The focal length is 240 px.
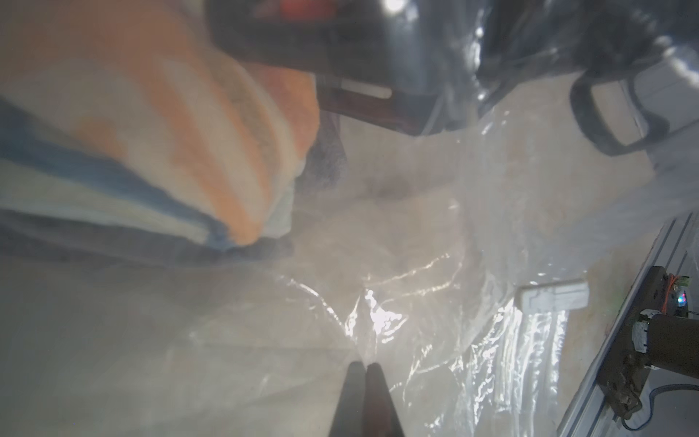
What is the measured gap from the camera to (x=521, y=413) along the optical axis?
0.803ft

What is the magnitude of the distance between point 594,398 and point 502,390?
0.525 feet

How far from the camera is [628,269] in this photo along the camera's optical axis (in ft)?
1.108

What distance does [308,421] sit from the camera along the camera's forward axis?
16.4cm

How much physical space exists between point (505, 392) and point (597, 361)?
0.534 ft

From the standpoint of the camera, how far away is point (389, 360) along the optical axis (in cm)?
19.1

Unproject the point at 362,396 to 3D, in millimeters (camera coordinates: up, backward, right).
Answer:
(-48, -74, 2)

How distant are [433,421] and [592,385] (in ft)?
0.775

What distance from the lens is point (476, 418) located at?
221mm

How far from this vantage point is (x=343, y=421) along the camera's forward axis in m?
0.064

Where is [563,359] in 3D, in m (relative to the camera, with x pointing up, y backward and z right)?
(-0.142, -0.276, 0.238)

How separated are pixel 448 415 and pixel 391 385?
64 mm

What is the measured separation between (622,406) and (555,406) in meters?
0.109

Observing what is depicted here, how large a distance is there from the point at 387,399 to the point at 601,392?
0.393 metres

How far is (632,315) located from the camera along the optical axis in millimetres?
319

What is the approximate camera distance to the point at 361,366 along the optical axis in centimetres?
8.7

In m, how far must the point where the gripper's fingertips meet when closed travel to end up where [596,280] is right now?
0.374

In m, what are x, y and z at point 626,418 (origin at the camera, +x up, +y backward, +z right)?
(-0.218, -0.293, 0.329)

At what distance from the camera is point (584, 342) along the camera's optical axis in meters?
0.292
